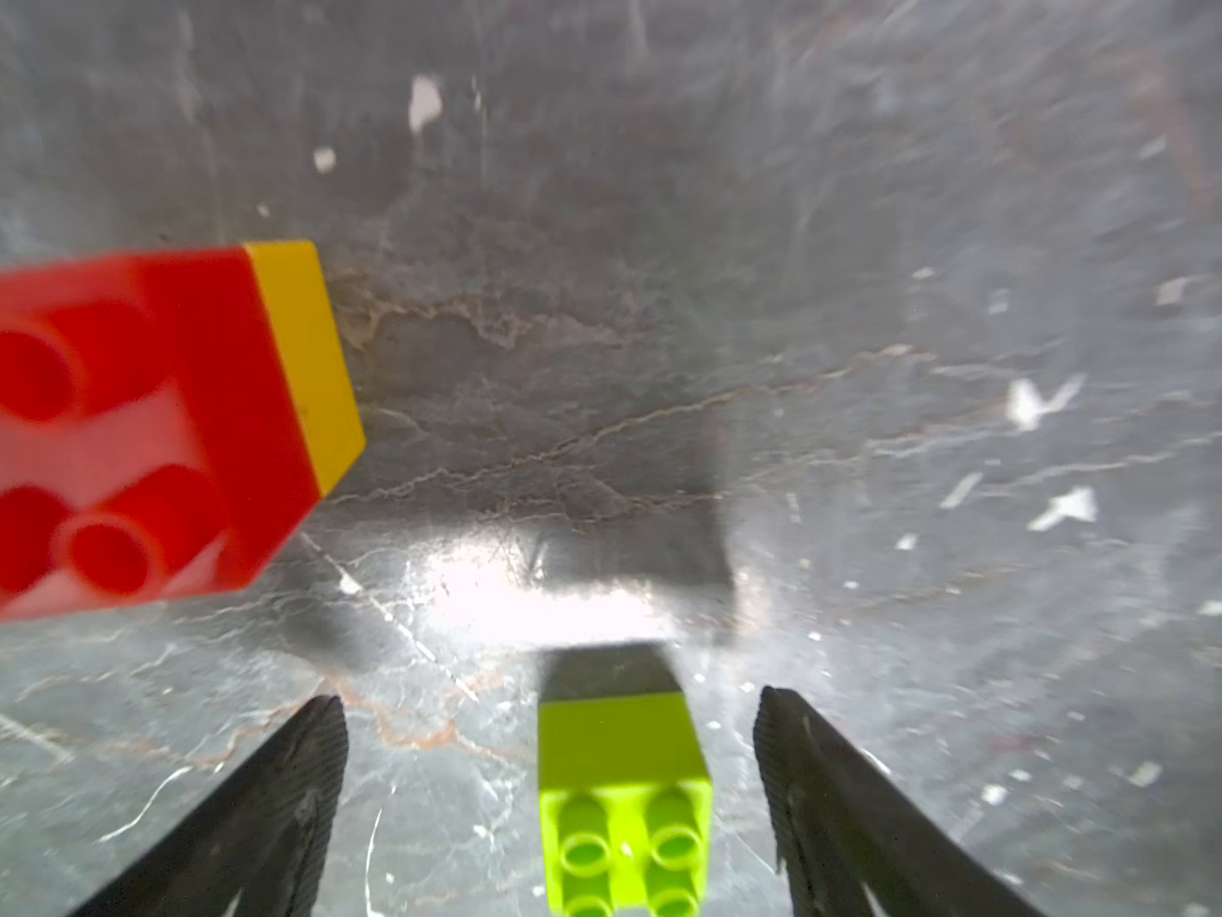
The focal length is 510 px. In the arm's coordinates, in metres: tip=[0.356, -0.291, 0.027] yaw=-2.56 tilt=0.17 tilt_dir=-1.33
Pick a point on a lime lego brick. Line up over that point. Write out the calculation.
Lime lego brick: at (621, 794)
Where the gripper would land: (549, 680)
Error right in the picture ≈ 0.012 m
Error up in the picture ≈ -0.007 m
Picture right, in the arm's axes = (cos(yaw), sin(yaw)) = (cos(-2.56), sin(-2.56)) = (-0.836, -0.549)
Picture up, in the arm's axes = (-sin(yaw), cos(yaw)) = (0.549, -0.836)
Move = error right × picture right + error up × picture up = 0.012 × (-0.836, -0.549) + (-0.007) × (0.549, -0.836) = (-0.014, -0.001) m
New position = tip + move = (0.356, -0.291) + (-0.014, -0.001) = (0.342, -0.292) m
Distance to move = √((-0.014)² + (-0.001)²) = 0.014 m
Lined up already (within 0.02 m)? 0.014 < 0.02, so yes
